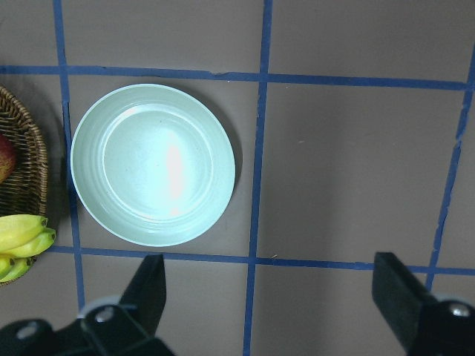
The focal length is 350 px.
lateral correction for the pale mint plate at (154,170) = Left
